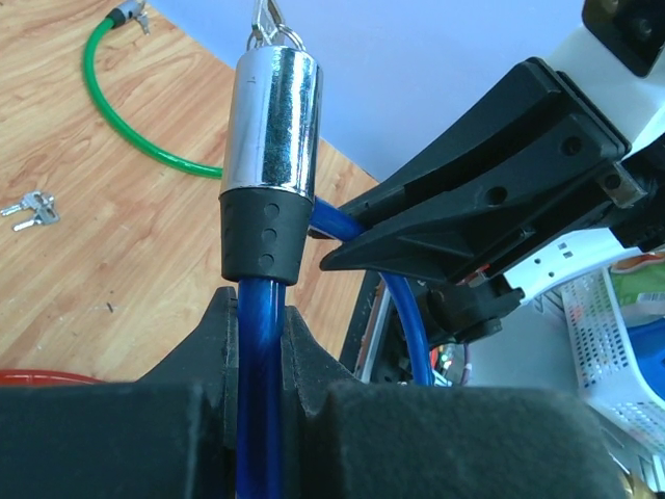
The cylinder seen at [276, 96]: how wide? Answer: That'd be about 2.2cm.
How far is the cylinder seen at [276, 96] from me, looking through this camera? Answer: I'd estimate 10.9cm.
